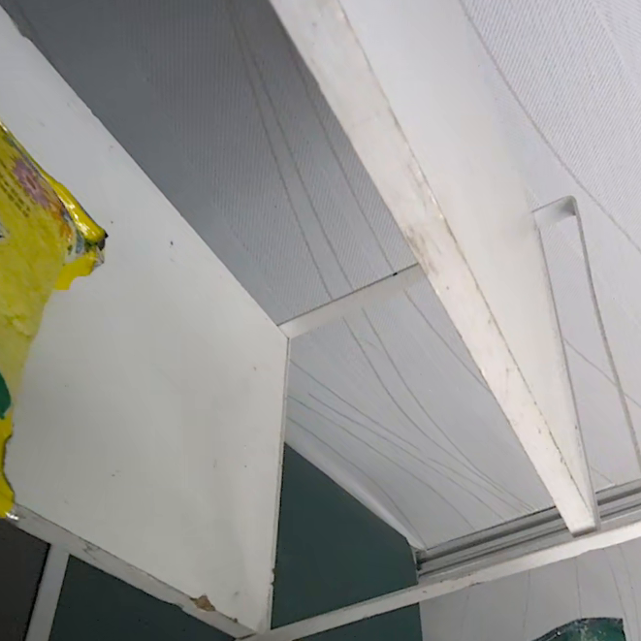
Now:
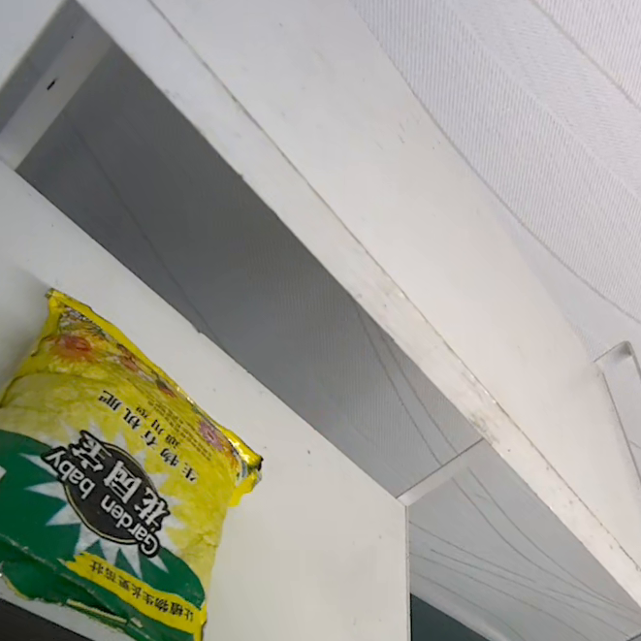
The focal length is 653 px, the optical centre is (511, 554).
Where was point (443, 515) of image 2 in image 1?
[328, 358]
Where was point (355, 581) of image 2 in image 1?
[219, 415]
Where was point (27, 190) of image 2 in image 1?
out of view
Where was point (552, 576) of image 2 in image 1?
[437, 446]
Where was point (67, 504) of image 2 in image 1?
out of view
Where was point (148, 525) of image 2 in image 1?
out of view
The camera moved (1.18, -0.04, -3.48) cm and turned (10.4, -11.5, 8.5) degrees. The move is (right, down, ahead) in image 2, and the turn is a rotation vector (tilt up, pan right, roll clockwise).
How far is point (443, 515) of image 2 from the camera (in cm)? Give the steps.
In image 1: (328, 358)
Lens distortion: small, but non-square pixels can throw off triangulation
Estimated depth ≈ 72.8 cm
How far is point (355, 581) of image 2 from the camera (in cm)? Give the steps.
In image 1: (219, 415)
Lens distortion: small, but non-square pixels can throw off triangulation
Estimated depth ≈ 39.2 cm
